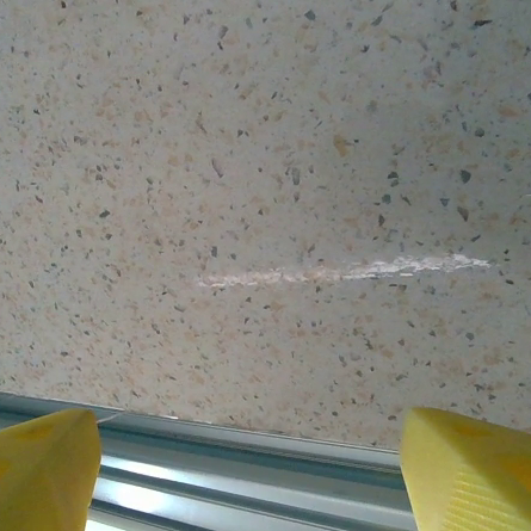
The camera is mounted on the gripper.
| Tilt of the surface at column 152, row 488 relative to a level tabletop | 4° |
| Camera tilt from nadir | 33° |
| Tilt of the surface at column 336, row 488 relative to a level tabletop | 31° |
